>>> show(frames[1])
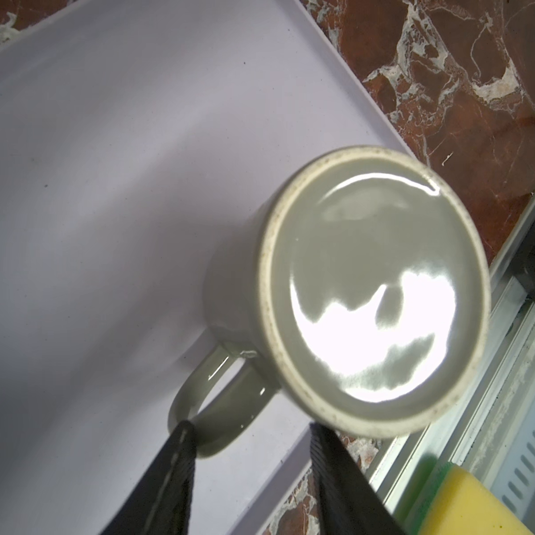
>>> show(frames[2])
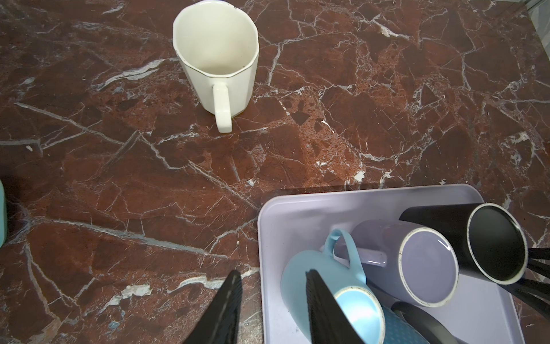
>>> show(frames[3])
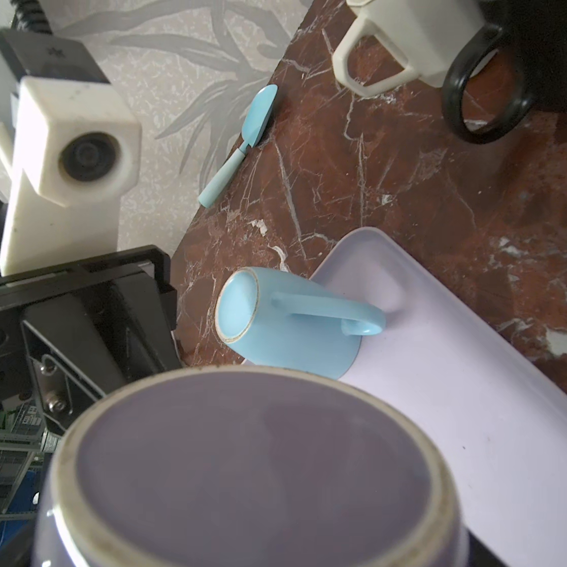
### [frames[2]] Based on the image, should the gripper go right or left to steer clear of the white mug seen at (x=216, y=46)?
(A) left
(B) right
(B) right

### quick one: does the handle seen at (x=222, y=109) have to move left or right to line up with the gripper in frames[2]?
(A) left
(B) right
(B) right

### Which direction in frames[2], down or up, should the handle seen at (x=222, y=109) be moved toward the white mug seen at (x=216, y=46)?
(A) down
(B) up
(B) up

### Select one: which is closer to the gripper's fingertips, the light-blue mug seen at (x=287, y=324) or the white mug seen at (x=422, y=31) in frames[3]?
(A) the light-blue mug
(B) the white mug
(A) the light-blue mug

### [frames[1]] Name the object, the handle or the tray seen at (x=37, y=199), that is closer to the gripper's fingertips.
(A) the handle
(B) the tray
(A) the handle

